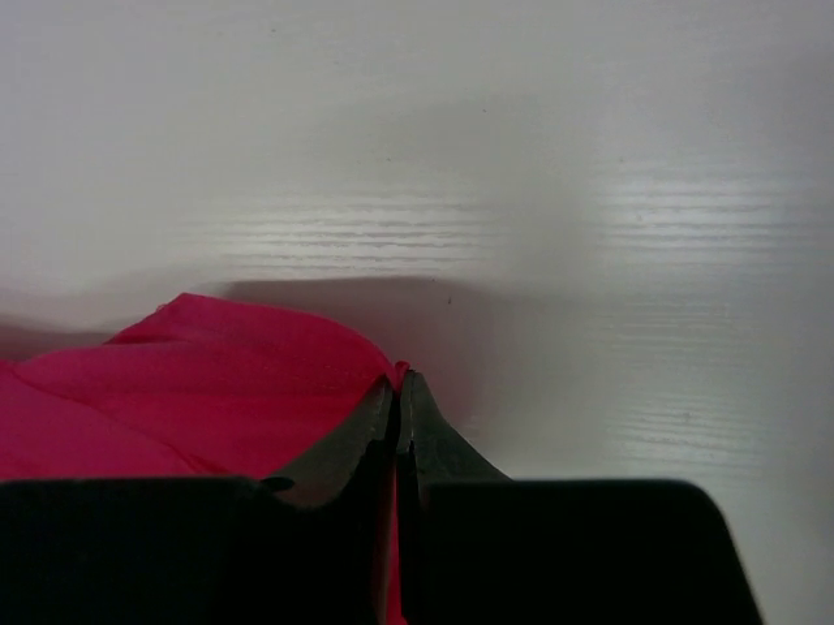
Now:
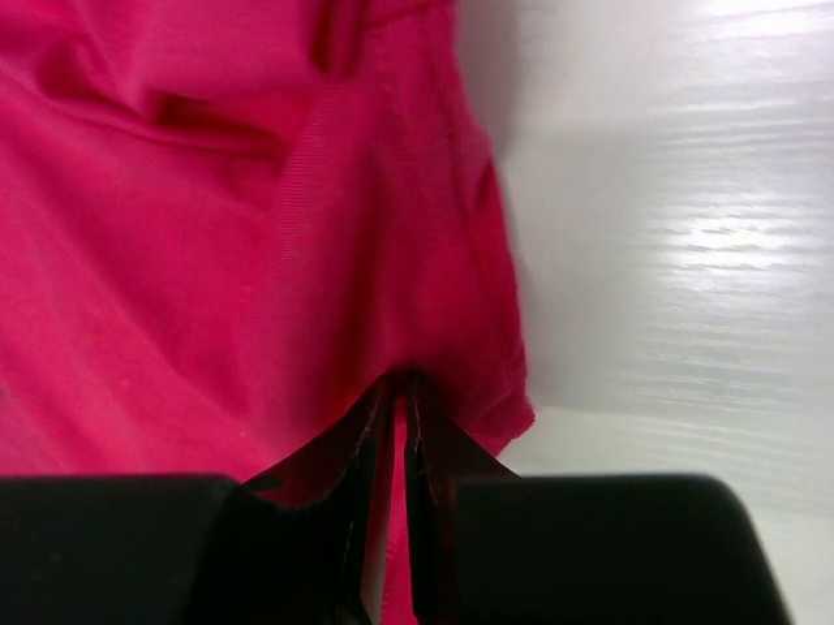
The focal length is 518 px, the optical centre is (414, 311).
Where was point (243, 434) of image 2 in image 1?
out of view
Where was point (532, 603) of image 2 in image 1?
on the gripper
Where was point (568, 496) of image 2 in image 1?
on the gripper
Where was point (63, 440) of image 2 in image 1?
out of view
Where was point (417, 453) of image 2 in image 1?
on the gripper
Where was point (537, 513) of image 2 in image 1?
on the gripper
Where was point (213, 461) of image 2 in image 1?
out of view
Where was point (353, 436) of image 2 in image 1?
on the gripper
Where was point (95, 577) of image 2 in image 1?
on the gripper
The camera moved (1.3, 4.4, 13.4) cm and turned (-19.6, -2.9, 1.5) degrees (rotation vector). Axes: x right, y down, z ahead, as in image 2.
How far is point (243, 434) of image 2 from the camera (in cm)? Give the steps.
Same point in image 1: out of view, so can't triangulate
Depth ≈ 17.6 cm
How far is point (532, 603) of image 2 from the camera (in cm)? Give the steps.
Same point in image 1: it moves with the camera, so can't triangulate
Depth ≈ 2.8 cm
